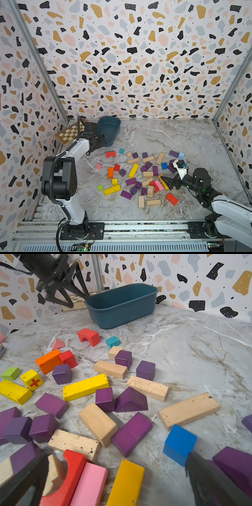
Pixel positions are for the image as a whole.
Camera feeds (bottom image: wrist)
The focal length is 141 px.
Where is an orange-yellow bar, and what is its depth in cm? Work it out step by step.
Position in the image: (126, 482)
Endpoints: (114, 482), (139, 491)
Span in pixels = √((139 - 114)² + (491 - 482)²) = 27 px
Real span ≈ 3.0 cm
Distance = focal length × real span / span in pixels = 141 × 3.0 / 27 = 15.7 cm
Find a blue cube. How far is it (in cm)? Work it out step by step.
Position in the image: (180, 443)
Endpoints: (172, 459), (187, 430)
Span in pixels = √((187 - 172)² + (459 - 430)²) = 33 px
Real span ≈ 3.9 cm
Distance = focal length × real span / span in pixels = 141 × 3.9 / 33 = 16.7 cm
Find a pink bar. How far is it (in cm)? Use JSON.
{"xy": [91, 482], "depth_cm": 16.6}
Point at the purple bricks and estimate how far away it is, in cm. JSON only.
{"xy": [52, 404], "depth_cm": 26.1}
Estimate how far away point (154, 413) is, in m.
0.237
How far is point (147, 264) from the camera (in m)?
0.559
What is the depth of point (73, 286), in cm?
35.2
